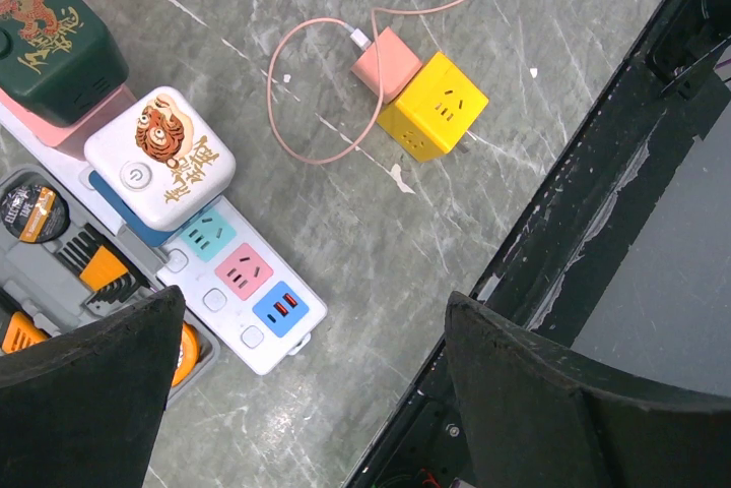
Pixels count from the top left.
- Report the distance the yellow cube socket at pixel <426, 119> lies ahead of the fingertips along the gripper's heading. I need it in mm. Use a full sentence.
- Along the tool axis, the yellow cube socket at pixel <426, 119> sits beyond the tool tip by 214mm.
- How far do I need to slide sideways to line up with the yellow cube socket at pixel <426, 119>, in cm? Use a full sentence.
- Measured sideways from the fingers, the position of the yellow cube socket at pixel <426, 119> is 7.8cm to the right.
